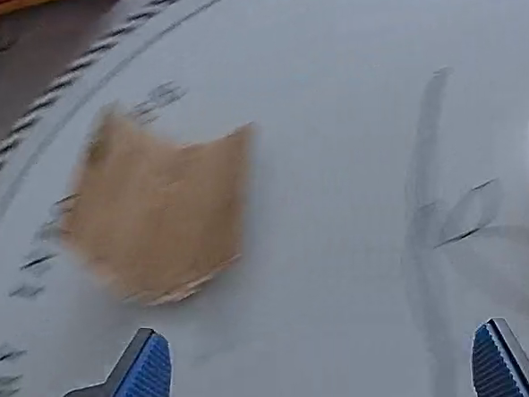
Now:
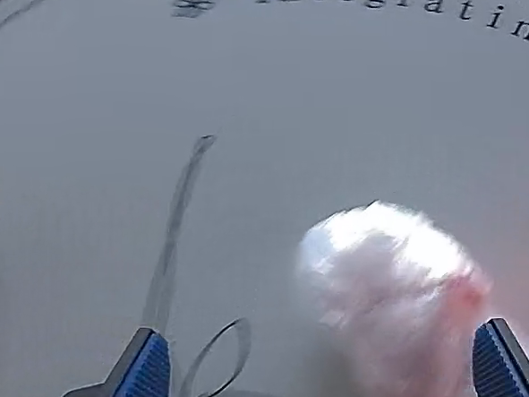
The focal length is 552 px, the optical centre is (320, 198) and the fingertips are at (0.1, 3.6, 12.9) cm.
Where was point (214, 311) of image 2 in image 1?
[467, 177]
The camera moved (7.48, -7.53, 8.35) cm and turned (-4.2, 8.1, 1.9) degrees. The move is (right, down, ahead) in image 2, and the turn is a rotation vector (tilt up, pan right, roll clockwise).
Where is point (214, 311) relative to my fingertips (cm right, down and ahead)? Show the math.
In image 1: (467, 177)
Lens distortion: small
Corrected for the turn = (467, 177) rotated by (4.2, -8.1, -1.9) degrees = (385, 134)
Disparity in y = 134 - 311 = -177 px
Pixels from centre = 134 - 198 = -64 px
Depth = (focal length × move down - pixels from centre × move ahead) / disparity = (552 × (-7.53) - (-64) × 8.35) / (-177) = (-4156.56 - (-534.4)) / (-177) = -3622.16 / (-177) = 20.5 cm
Right of the camera ≈ -4.1 cm
Down from the camera ≈ 4.3 cm
Offset = (right, down, depth) - fingertips = (-4.1, 4.3, 20.5) - (0.1, 3.6, 12.9) = (-4.2, 0.7, 7.6) cm
Is that point where the fingertips would close? no
